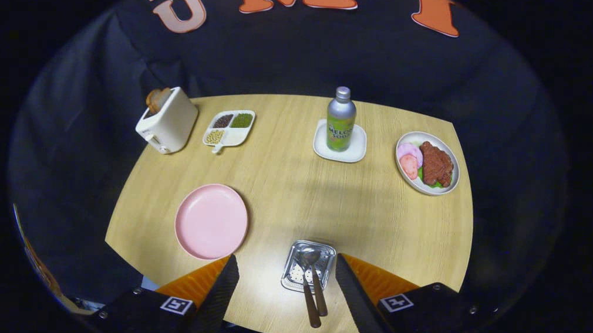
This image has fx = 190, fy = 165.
Question: Kindly provide the distance between the point at (365, 269) and the pink plate located at (211, 221). Report lengths in centimeters. No need to be exact.
Answer: 37 cm

Question: How much distance separates the camera from the white square coaster located at (356, 150)? Report lengths in centimeters. No need to be exact.
Answer: 45 cm

Question: quick check: the toaster located at (167, 121) or the bottle located at (341, 119) closer to cam?
Answer: The bottle

